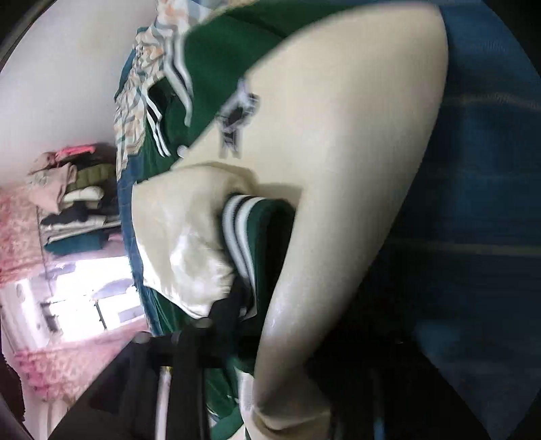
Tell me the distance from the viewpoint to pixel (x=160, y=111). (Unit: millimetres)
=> 239 millimetres
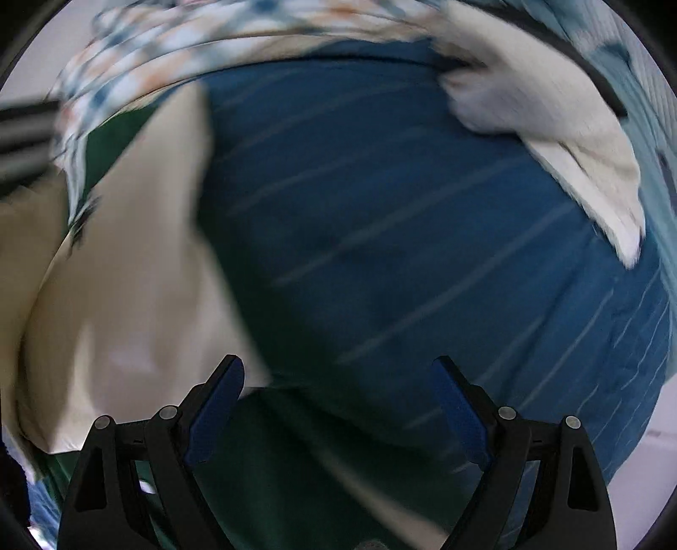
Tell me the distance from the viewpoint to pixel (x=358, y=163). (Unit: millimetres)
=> 175 millimetres
